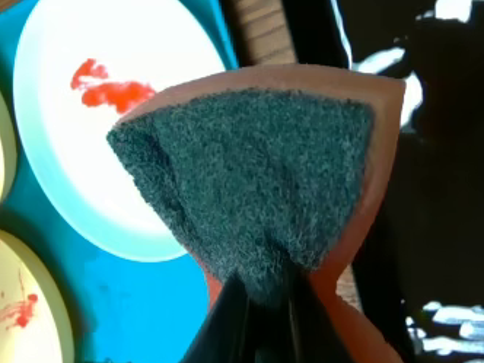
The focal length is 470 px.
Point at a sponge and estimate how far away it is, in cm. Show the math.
Position in the image: (244, 158)
Edges: (176, 237), (317, 96)
Apparent size = √((317 − 176)² + (237 − 96)²) = 199 px
Physical size ≈ 4.0 cm
Depth = focal length × physical size / apparent size = 470 × 4.0 / 199 = 9.4 cm
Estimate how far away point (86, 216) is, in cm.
34.1
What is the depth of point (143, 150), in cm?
9.4
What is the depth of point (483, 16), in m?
0.21
